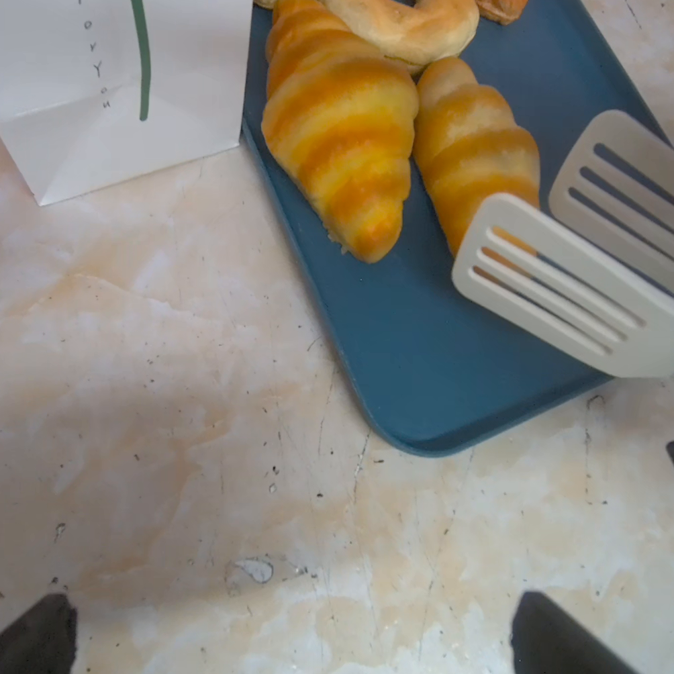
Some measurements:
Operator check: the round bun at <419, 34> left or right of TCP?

right

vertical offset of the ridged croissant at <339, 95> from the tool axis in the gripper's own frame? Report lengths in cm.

up 9.7 cm

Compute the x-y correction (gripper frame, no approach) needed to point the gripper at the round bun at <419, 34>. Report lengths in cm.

right 7.6 cm / up 12.9 cm

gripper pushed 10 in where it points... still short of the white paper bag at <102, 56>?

no

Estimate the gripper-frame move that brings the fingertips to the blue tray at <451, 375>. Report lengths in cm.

right 8.5 cm / down 2.4 cm / forward 14.8 cm

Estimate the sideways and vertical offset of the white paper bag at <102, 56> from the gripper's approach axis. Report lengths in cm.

left 7.1 cm / up 10.8 cm

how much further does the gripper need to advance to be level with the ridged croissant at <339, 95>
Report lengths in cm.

18.1 cm

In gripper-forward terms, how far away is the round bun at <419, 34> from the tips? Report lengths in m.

0.246 m

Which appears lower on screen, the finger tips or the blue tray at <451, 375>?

the finger tips

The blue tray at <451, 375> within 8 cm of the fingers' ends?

no

